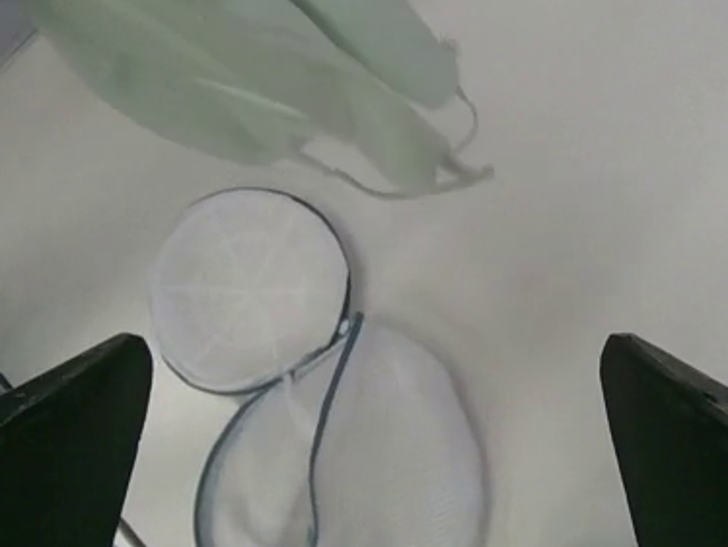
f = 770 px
**For this image, is the spot at pixel (569, 427) less than 50 inches away from the camera? Return a boolean.**
true

**Estimate the distance between the camera and the spot at pixel (532, 337).**
21.1 inches

**Tell me the distance from the camera to the spot at pixel (602, 298).**
20.8 inches

**what is distance of the spot at pixel (160, 466) to the camera**
22.9 inches

**What's the depth to the spot at pixel (553, 536)?**
19.5 inches

